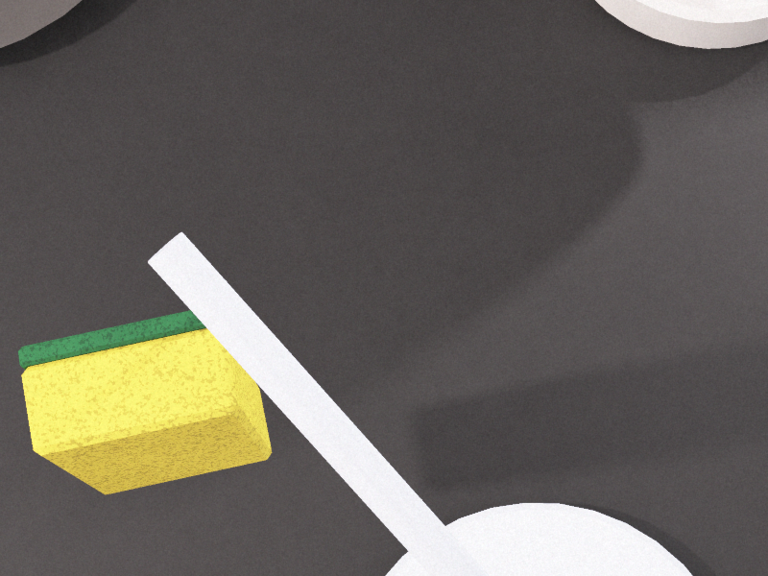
Query: From where the camera sits, does the surface at column 374, row 335 lie nearer than the surface at column 166, row 470? Write 1 for yes and 0 for no.
Result: 0
Query: From where the camera sits, does the sponge at column 142, row 404 lie nearer than the surface at column 508, row 515? Write 1 for yes and 0 for no.
Result: 1
Query: From where the camera sits, does the surface at column 219, row 389 lie nearer than the surface at column 258, row 401? Write 1 for yes and 0 for no.
Result: 1
Query: From where the camera sits, does the surface at column 223, row 450 lie nearer than the surface at column 565, row 521? Write 1 for yes and 0 for no.
Result: 1
Query: Estimate how far the sponge at column 142, row 404 lies from the surface at column 565, row 521 in the physical scene.
Result: ~9.3 inches
Query: In three-dimensional space, how far apart are the surface at column 219, row 389 and the surface at column 223, row 450?
Result: ~2.2 inches
Query: Could you tell me how far apart the surface at column 374, row 335 and the surface at column 508, row 515 really are?
Result: ~3.7 inches
